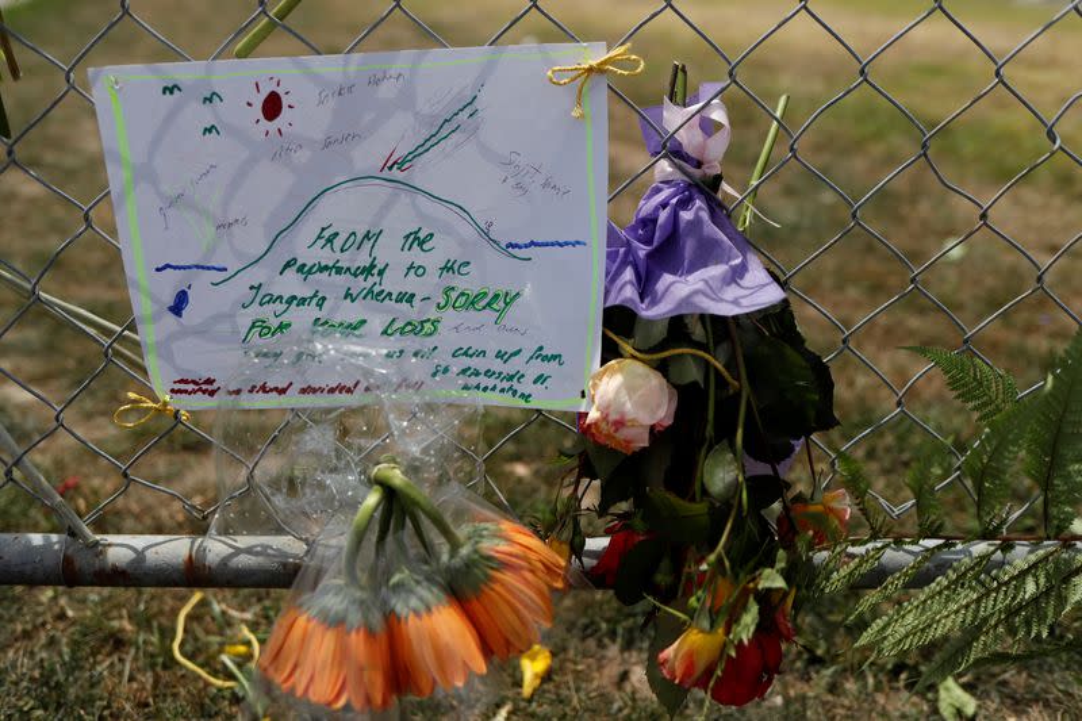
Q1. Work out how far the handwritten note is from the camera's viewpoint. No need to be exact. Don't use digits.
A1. One hundred five centimetres.

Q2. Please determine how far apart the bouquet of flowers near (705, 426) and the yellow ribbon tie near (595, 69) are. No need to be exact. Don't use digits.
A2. Twenty-two centimetres.

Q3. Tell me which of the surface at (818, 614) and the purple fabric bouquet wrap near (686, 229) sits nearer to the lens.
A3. The purple fabric bouquet wrap near (686, 229).

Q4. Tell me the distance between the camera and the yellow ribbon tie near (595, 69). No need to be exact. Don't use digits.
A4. One hundred centimetres.

